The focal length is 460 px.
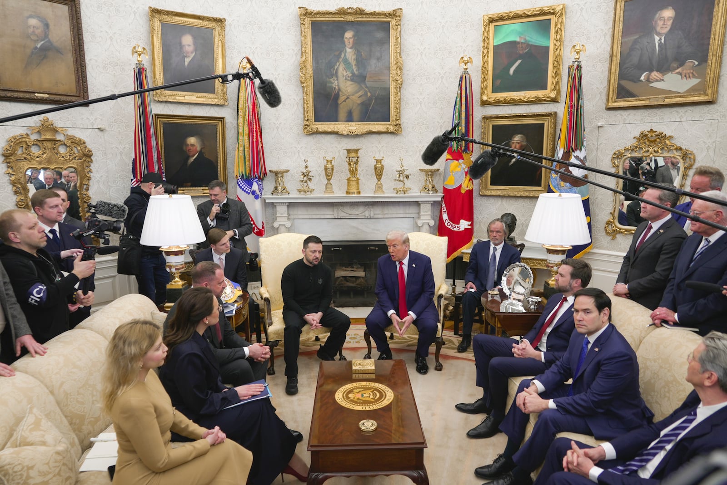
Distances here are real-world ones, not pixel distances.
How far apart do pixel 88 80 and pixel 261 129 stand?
7.82 feet

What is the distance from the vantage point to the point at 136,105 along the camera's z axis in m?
6.20

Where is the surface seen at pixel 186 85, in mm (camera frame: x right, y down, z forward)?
(-2615, -2329, 6863)

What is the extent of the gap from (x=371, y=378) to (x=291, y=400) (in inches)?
48.2

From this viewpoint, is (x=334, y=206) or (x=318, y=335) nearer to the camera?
(x=318, y=335)

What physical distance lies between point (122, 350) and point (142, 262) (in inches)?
143

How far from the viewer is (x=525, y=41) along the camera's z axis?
684cm

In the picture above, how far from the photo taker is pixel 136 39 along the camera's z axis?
654 centimetres

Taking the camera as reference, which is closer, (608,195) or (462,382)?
(462,382)

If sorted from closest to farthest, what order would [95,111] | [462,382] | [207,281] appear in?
[207,281]
[462,382]
[95,111]

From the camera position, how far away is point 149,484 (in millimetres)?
2295

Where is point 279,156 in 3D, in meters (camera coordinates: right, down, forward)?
(-1.35, -1.37, 7.41)

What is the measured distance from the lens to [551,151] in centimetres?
687

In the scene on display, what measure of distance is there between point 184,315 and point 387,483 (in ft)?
6.10

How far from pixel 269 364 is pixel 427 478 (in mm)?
2763

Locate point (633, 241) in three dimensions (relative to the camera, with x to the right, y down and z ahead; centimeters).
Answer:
(248, -1, 427)

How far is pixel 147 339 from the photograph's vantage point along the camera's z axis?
233 centimetres

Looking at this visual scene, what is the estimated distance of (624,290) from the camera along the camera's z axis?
4051 millimetres

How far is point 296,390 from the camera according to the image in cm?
464

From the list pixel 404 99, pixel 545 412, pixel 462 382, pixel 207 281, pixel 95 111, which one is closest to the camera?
pixel 545 412

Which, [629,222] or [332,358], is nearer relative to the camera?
[332,358]

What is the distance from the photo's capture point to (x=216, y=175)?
7.11 metres

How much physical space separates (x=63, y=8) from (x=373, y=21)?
4.18 m
